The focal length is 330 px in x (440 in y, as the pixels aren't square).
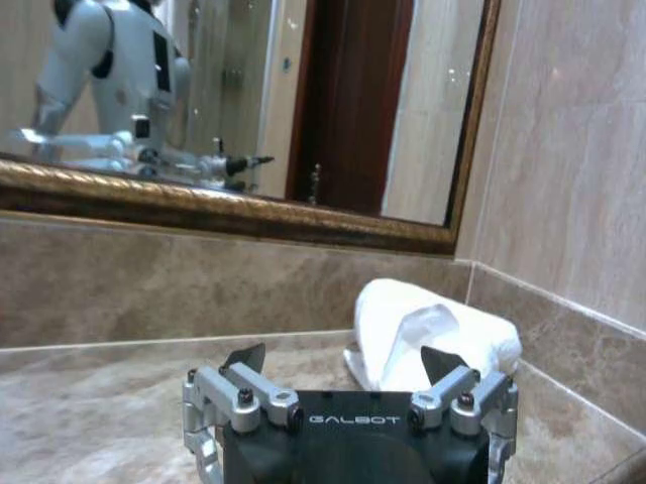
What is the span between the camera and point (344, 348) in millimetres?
581

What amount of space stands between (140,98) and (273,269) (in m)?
0.794

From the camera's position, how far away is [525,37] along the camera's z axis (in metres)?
0.736

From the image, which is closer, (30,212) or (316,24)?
(30,212)

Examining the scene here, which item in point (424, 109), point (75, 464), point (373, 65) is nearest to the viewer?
point (75, 464)

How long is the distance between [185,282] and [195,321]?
48mm

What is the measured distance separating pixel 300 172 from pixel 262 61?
720 mm

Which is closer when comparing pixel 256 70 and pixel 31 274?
pixel 31 274

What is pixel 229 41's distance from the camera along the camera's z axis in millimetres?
2257

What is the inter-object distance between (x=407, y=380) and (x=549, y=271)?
17.87 inches

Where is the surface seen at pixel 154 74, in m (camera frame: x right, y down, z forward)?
(-0.556, -0.417, 1.070)

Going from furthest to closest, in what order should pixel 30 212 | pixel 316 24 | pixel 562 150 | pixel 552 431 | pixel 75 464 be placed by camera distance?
pixel 316 24, pixel 562 150, pixel 552 431, pixel 30 212, pixel 75 464

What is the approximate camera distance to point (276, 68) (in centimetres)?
188.9

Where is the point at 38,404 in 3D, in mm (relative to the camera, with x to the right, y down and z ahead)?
(-287, 120, 329)

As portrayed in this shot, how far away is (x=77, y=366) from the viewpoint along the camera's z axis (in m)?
0.391

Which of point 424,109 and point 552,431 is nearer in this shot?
point 552,431

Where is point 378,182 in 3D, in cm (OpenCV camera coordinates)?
(18.2, -16.7, 115.9)

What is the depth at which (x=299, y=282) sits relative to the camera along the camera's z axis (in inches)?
22.75

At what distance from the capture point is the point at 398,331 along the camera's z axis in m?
0.450

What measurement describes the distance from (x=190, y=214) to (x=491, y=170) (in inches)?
26.33

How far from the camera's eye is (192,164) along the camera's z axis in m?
1.047

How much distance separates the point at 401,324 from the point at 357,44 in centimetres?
122.8

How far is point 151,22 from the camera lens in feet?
3.415
